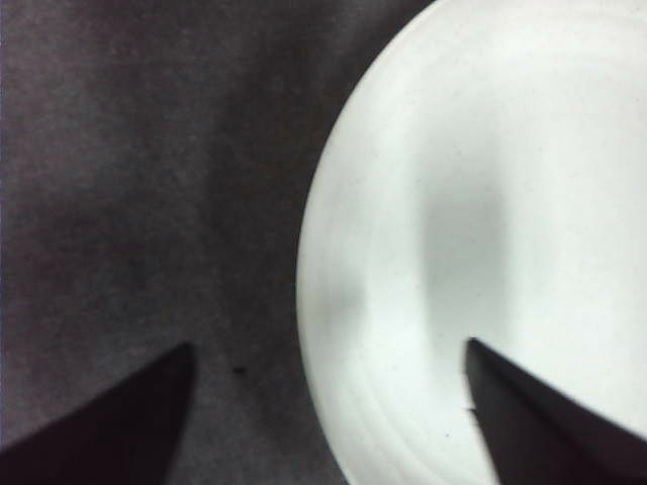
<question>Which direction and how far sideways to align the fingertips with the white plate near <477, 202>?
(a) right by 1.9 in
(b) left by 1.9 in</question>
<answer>a</answer>
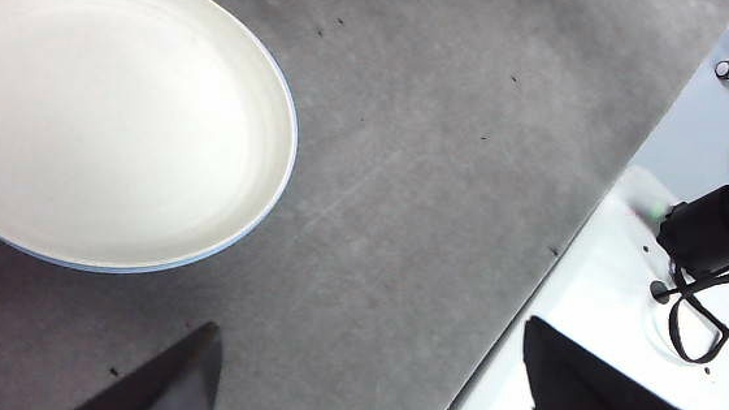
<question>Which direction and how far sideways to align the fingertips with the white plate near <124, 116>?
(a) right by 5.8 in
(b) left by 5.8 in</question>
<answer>b</answer>
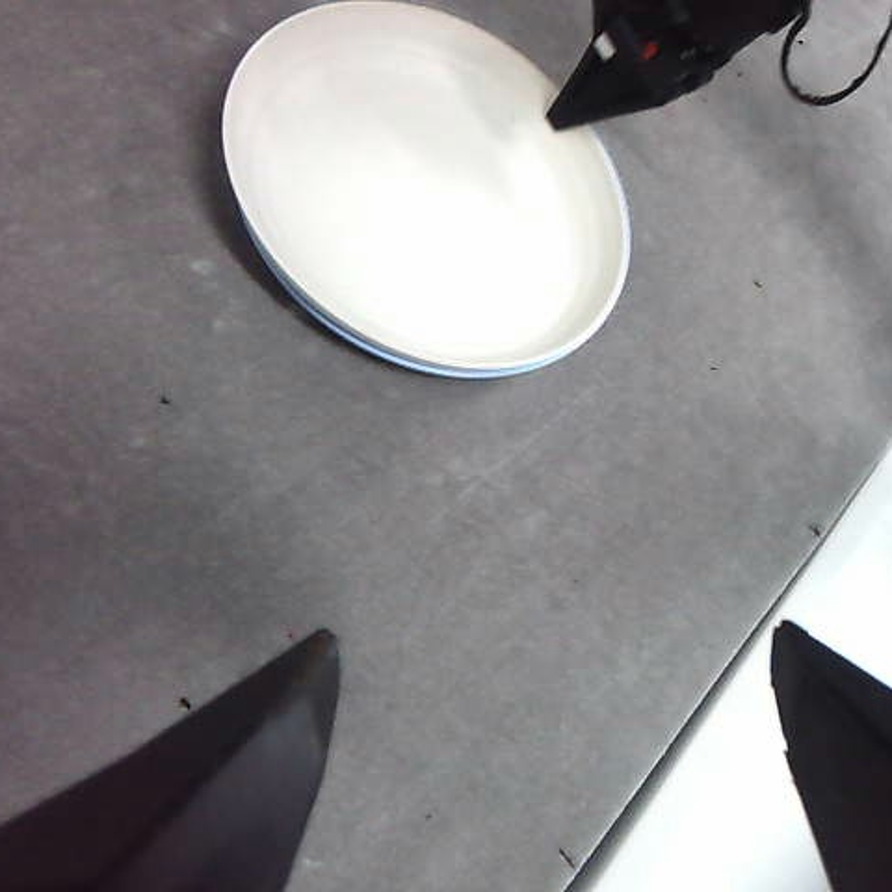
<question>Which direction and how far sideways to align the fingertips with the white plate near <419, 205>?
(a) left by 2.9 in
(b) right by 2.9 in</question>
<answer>a</answer>
